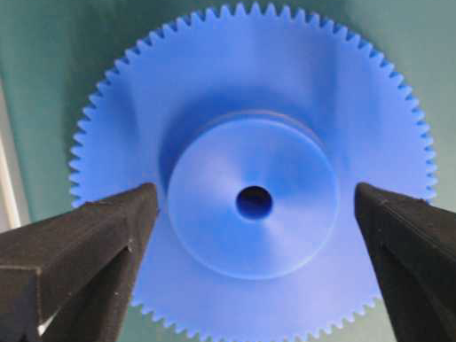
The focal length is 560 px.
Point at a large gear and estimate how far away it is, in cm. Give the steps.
Position in the image: (253, 100)
Endpoints: (165, 322), (329, 21)
Size in pixels = sqrt((329 - 165)^2 + (322 - 21)^2) = 343 px
True size ≈ 12.2 cm
Depth = focal length * true size / size in pixels = 560 * 12.2 / 343 = 19.9 cm
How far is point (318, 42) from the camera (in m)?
0.182
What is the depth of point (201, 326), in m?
0.210
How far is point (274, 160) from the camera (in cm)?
18.3
